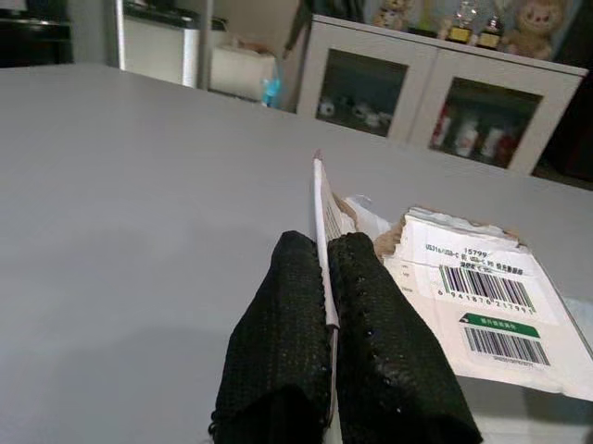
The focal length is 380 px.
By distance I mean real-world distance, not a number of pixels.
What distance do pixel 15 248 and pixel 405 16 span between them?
4.040 ft

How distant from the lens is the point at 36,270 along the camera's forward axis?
0.232 meters

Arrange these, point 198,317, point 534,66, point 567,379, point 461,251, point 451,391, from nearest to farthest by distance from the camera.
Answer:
1. point 451,391
2. point 567,379
3. point 461,251
4. point 198,317
5. point 534,66

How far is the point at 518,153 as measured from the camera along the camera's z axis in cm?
102.7

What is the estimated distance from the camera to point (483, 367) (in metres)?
0.118

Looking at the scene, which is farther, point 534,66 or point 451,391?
point 534,66

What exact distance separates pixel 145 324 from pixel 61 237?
4.19 inches

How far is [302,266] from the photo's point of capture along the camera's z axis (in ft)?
0.252

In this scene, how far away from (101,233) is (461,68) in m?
0.999

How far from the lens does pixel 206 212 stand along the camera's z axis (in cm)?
33.1

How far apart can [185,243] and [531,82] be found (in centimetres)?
102.4

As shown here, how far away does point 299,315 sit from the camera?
0.211 ft

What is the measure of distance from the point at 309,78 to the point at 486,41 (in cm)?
56.1

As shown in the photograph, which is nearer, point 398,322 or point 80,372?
point 398,322

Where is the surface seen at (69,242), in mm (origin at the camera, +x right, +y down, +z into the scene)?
(-155, 17, 261)

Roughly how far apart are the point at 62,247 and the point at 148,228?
0.059 metres

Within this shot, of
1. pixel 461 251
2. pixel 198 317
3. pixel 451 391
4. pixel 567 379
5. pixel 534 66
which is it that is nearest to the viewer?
pixel 451 391

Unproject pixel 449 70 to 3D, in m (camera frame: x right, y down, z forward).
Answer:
(0.416, -0.392, 0.989)

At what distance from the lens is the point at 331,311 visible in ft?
0.233

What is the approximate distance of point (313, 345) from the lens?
2.38 inches

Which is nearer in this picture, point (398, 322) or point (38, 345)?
point (398, 322)

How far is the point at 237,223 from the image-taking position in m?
0.325

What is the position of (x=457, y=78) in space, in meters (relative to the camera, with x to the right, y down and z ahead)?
(0.439, -0.375, 0.997)
